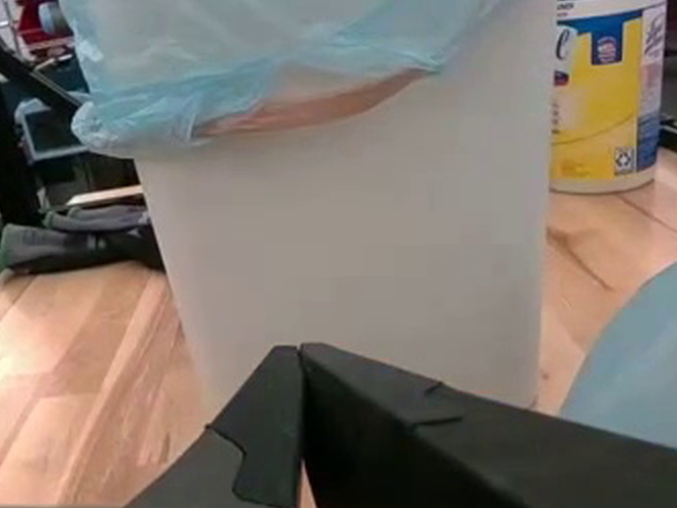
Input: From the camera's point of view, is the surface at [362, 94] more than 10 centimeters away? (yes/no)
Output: yes
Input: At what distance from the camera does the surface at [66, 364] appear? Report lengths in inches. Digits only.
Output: 18.6
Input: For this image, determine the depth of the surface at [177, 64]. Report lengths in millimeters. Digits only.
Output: 264
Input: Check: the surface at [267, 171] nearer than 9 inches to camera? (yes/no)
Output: no
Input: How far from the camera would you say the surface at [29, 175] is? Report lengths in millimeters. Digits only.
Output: 730
